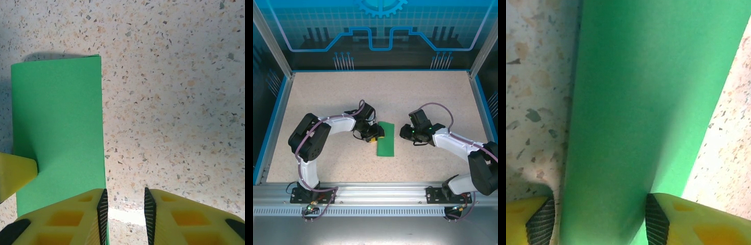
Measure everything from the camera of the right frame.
Query: Sideways, where's the green paper at (648, 78) compared to the fingertips?
Result: right: 0.013 m
Query: Work out whether, in its camera frame, the gripper shifts up or down to point straight at the green paper at (648, 78).
Result: up
